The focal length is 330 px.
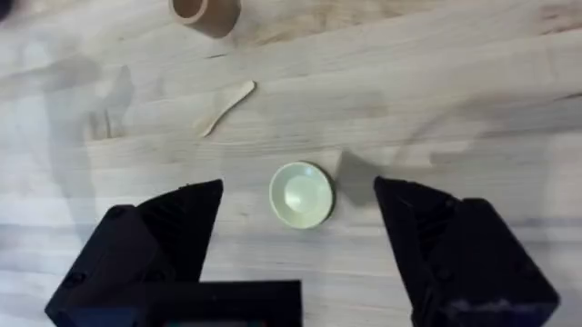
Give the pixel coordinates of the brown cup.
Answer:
(205, 11)

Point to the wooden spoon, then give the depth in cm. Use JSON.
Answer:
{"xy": [224, 104], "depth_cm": 43.6}

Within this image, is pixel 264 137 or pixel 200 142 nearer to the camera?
pixel 264 137

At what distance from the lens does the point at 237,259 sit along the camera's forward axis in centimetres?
44.5

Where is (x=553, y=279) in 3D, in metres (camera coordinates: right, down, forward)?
(0.242, 0.113, 0.311)

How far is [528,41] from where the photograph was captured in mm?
308

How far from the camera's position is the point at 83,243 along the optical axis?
561 mm

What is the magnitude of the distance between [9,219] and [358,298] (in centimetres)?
67.4

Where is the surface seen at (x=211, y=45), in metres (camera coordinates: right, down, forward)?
(-0.111, -0.150, 0.441)

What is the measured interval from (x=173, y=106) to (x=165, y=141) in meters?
0.05

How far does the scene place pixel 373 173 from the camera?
369mm

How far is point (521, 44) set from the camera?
12.21 inches

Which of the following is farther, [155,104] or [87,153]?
[87,153]

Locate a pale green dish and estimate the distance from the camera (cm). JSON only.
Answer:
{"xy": [302, 193], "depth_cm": 39.7}

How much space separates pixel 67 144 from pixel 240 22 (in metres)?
0.38

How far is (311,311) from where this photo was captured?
1.341ft

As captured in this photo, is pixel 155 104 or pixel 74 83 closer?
pixel 155 104

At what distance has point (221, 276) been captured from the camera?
1.500 ft

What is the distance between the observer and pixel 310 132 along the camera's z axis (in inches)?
15.51

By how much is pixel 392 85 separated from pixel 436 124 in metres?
0.06
